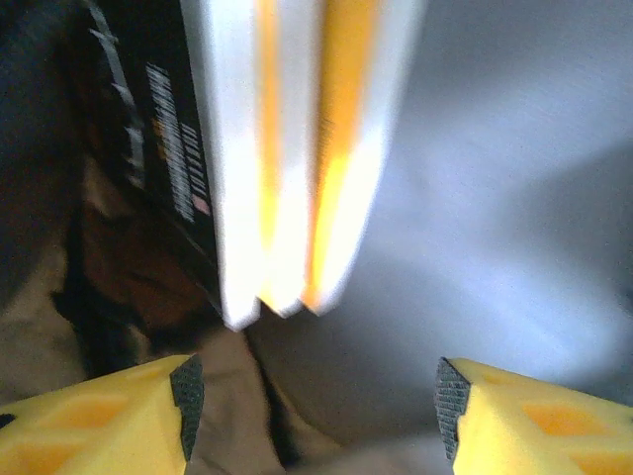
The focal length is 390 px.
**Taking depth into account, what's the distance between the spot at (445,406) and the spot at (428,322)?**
6.8 cm

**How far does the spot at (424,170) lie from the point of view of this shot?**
13.6 cm

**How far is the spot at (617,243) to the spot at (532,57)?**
5.4 cm

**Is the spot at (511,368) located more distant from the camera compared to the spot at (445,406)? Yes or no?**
yes

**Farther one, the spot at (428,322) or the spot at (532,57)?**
the spot at (428,322)

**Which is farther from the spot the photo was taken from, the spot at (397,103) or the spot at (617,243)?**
the spot at (397,103)

